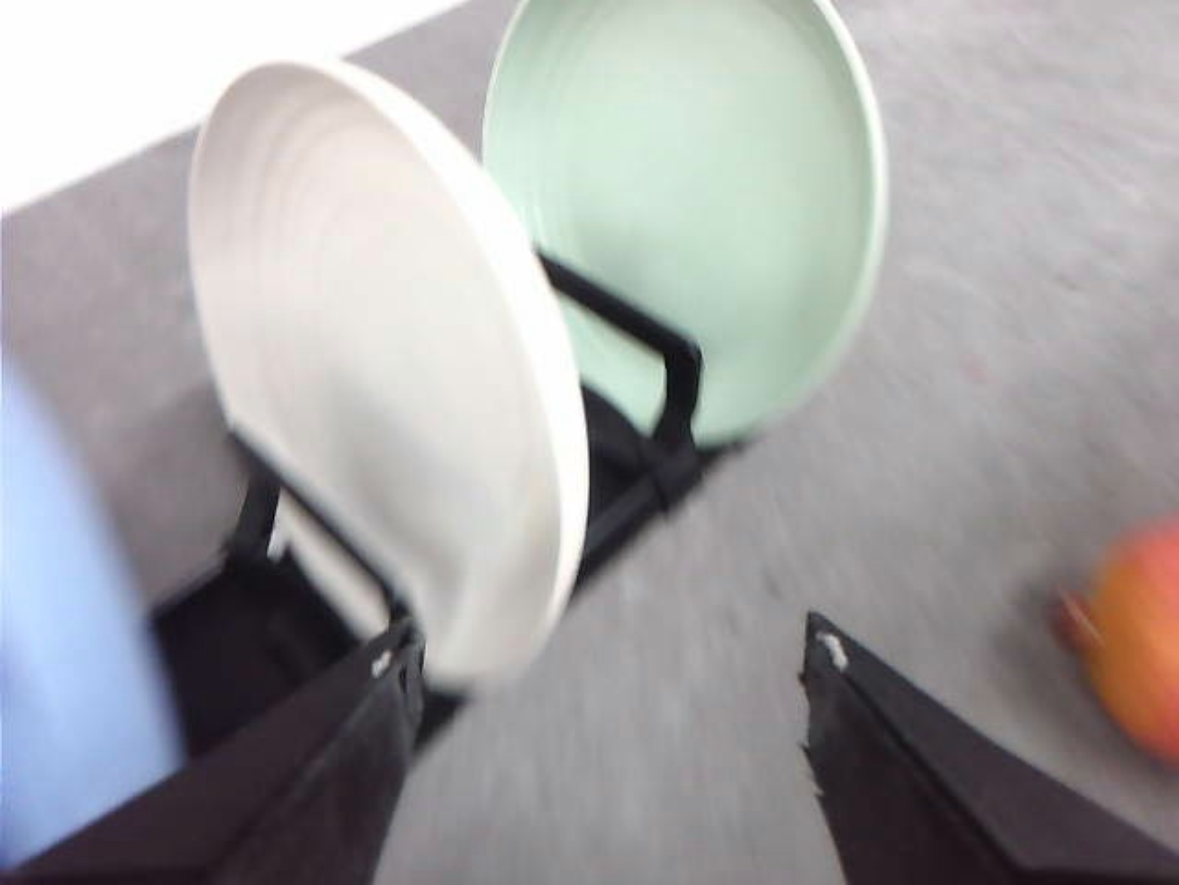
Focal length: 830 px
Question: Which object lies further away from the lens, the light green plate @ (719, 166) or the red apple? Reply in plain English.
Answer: It's the light green plate.

